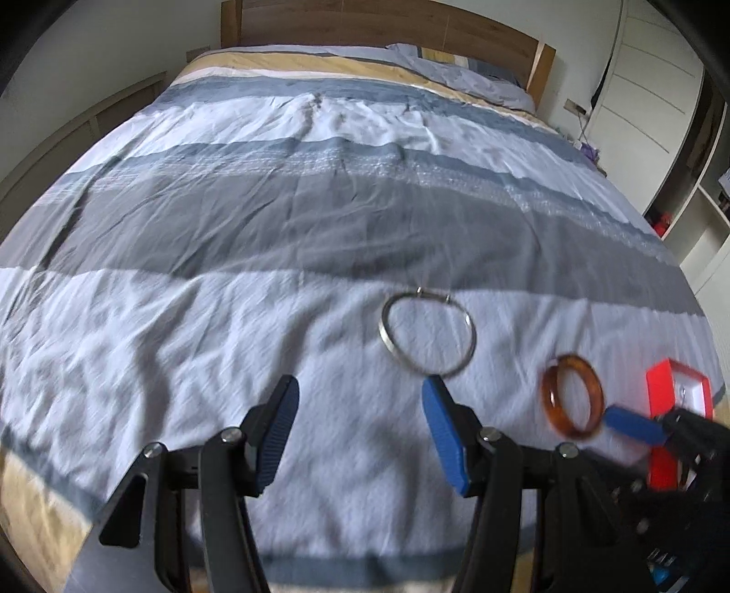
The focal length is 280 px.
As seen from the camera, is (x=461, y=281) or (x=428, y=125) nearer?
(x=461, y=281)

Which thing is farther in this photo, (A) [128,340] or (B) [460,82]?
(B) [460,82]

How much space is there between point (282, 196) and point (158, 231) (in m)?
0.129

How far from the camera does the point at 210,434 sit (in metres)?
0.127

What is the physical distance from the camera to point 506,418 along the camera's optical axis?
0.154 meters

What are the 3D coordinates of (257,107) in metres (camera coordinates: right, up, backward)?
(-0.219, 0.420, -0.448)

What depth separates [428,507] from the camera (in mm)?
121

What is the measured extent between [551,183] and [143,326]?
62.7 centimetres

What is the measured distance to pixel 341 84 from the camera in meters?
0.640

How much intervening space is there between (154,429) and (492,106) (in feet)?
4.407

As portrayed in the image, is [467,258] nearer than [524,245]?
Yes

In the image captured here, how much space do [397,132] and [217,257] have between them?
36.3cm

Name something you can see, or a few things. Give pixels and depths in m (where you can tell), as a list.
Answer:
- big bed (320, 219): 0.237 m
- silver bangle (428, 335)

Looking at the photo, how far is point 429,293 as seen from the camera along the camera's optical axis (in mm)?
205

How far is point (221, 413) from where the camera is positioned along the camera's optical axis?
0.136 m

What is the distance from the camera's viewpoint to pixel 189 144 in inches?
12.81

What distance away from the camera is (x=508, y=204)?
0.312 metres

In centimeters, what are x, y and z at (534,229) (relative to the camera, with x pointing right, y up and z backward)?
(21.3, 9.6, -28.9)
